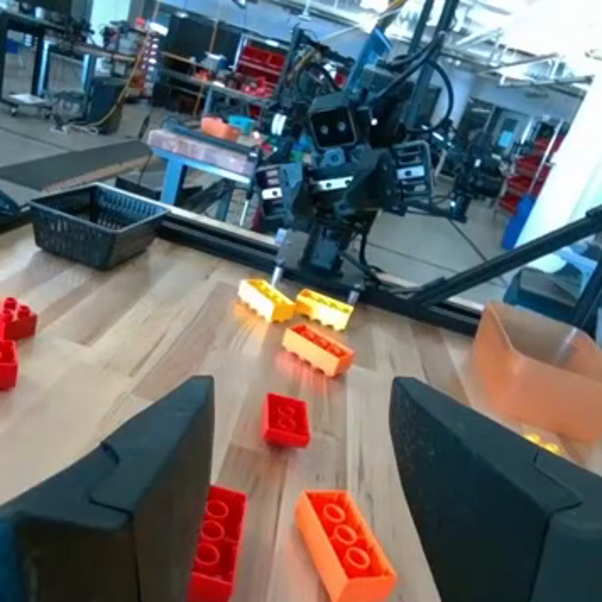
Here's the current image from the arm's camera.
**If your gaze crosses the photo side to side and lands on the orange block at (357, 575) earlier than the small red block at (5, 318), which edge is it heading toward, right or left? Answer in JSON.**
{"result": "left"}

**If the small red block at (5, 318) and the orange block at (357, 575) swapped places, would the small red block at (5, 318) end up farther from the camera than it is now? Answer in JSON.**
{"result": "no"}

**To approach the small red block at (5, 318) from its side facing toward the gripper, should you come in from the right or left, in the camera's view? Answer in JSON.**
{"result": "right"}

**Reading the image from its top edge downward, does the orange block at (357, 575) come before the small red block at (5, 318)? Answer in JSON.**
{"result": "no"}

